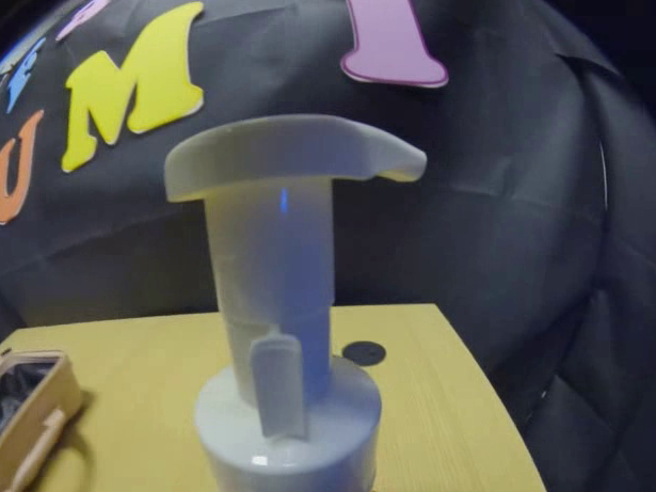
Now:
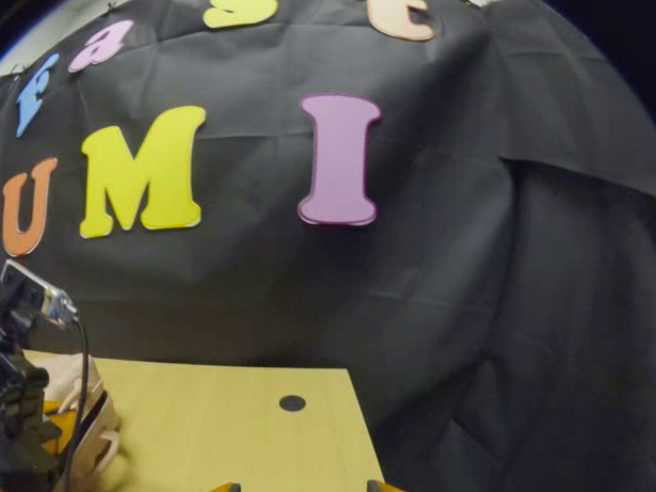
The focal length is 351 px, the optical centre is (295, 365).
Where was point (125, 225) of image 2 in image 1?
[110, 139]
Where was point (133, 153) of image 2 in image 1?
[119, 63]
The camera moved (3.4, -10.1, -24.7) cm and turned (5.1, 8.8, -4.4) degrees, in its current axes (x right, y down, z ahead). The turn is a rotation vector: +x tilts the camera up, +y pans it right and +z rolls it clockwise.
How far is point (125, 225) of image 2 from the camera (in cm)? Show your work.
Match in image 1: (110, 139)
Lens distortion: too large to triangulate
Estimated depth ~ 71.2 cm
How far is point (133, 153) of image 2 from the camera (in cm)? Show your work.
Match in image 1: (119, 63)
Lens distortion: too large to triangulate
Estimated depth ~ 62.0 cm
